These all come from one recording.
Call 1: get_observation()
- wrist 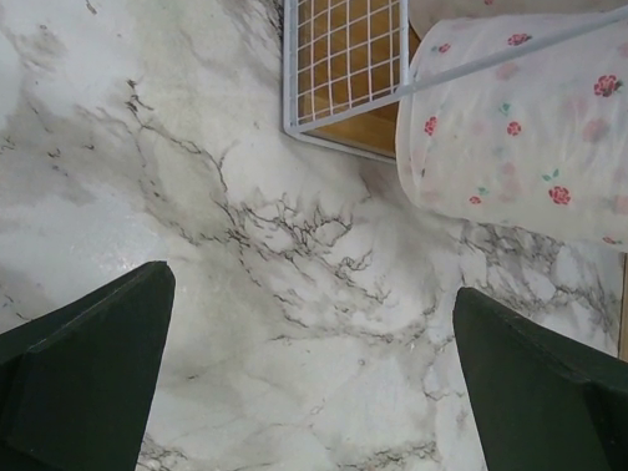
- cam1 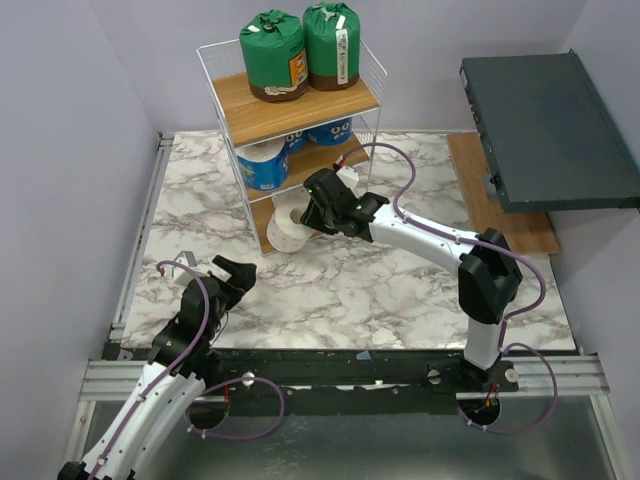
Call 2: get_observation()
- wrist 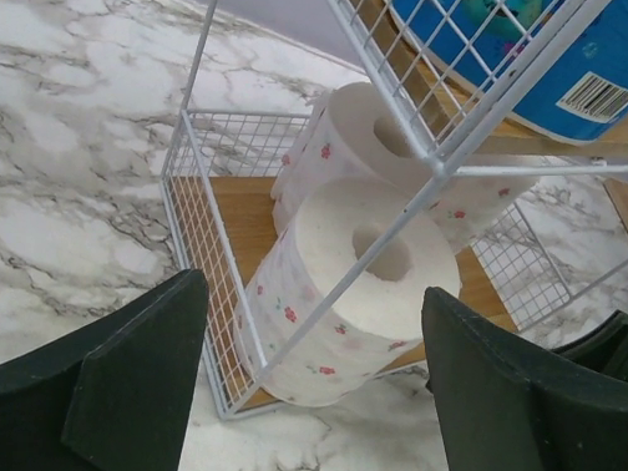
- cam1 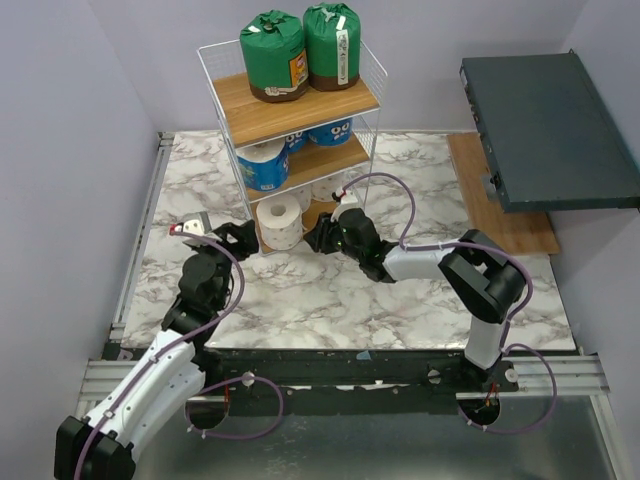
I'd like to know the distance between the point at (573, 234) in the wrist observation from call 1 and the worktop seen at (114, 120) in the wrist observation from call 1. 21.1 cm
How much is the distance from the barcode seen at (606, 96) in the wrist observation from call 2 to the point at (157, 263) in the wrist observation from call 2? 30.1 cm
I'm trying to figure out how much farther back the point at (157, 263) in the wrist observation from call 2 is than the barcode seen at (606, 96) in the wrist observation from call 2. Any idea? 21.2 cm
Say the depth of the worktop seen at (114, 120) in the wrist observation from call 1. 21.0 cm
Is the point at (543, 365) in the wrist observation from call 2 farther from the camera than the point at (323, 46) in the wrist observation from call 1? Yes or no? No
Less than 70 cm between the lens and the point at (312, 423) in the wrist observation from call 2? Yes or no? Yes
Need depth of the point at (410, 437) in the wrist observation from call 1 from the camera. 33.0 cm
